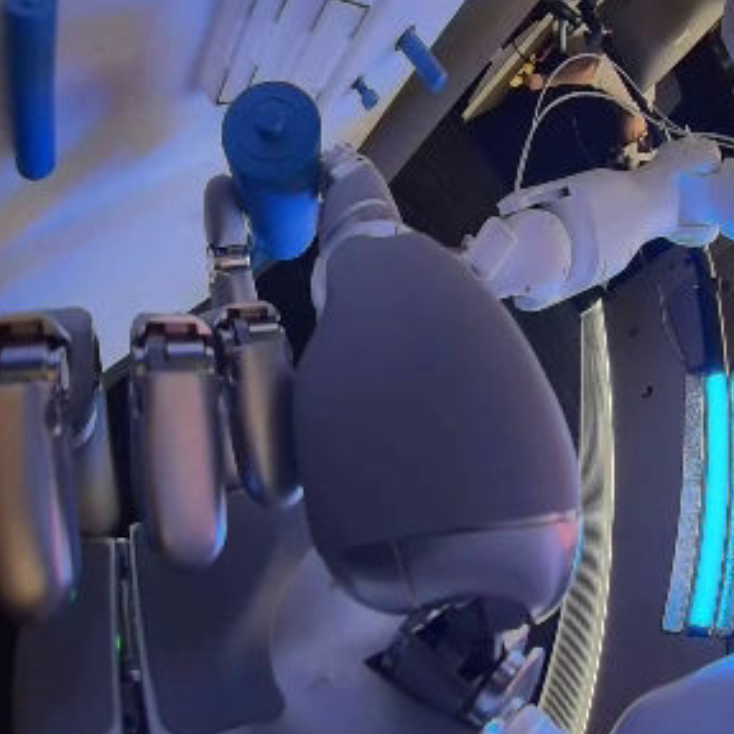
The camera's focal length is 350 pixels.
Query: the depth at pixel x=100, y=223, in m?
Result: Around 0.129 m.
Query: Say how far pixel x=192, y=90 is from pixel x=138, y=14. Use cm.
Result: Roughly 4.8 cm in a straight line.
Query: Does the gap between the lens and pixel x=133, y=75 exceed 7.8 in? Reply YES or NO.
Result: NO
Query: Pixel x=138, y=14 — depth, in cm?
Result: Around 6.6 cm.
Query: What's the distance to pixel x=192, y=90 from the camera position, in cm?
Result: Roughly 11.3 cm from the viewpoint.
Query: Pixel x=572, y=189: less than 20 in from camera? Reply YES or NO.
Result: YES
